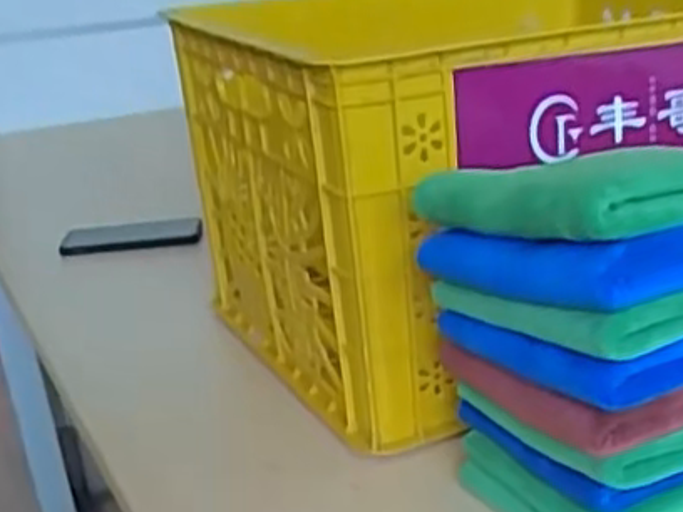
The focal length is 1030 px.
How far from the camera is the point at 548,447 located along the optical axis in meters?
0.600

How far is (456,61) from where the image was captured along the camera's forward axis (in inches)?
28.50

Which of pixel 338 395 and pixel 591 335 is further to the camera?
pixel 338 395

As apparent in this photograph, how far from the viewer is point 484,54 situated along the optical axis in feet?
2.401

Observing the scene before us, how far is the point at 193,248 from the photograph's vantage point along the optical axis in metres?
1.469

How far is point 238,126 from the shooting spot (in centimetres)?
93.0

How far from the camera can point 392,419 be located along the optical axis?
0.787 metres

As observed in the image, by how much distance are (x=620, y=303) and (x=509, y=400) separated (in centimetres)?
14.2

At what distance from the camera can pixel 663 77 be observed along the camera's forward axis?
0.797 m

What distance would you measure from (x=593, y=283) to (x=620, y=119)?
30.1 centimetres

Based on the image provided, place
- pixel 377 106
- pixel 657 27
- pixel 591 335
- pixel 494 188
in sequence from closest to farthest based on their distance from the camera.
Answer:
1. pixel 591 335
2. pixel 494 188
3. pixel 377 106
4. pixel 657 27

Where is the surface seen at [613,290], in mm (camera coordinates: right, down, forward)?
(136, 17, 507)

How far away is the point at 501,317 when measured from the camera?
60.4 cm

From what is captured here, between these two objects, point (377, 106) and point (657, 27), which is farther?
point (657, 27)

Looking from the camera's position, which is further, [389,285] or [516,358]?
[389,285]

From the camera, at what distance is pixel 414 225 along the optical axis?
722mm

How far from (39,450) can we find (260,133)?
1615mm

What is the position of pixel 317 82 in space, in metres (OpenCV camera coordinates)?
(-0.015, -0.118, 0.727)

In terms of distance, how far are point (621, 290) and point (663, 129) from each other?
335mm

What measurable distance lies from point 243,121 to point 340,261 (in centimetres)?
20.3

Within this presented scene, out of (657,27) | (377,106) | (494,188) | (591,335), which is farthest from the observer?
(657,27)

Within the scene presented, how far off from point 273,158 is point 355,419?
0.225 metres

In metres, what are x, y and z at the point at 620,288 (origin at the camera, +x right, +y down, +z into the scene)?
(0.140, 0.016, 0.506)
